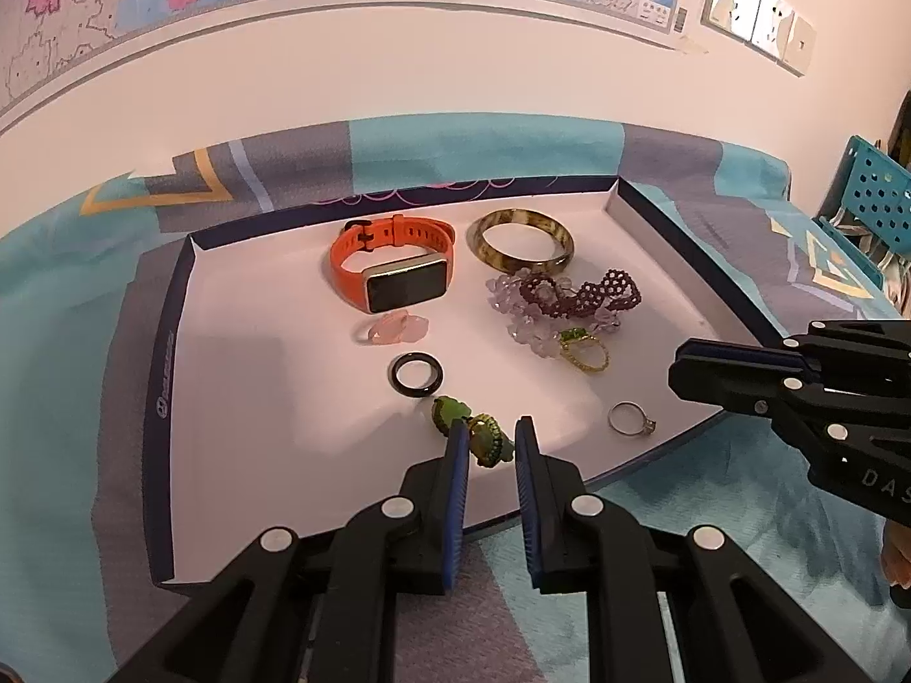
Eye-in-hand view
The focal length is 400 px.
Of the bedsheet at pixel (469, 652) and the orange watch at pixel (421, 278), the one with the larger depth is the orange watch.
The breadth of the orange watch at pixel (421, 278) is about 61 millimeters.
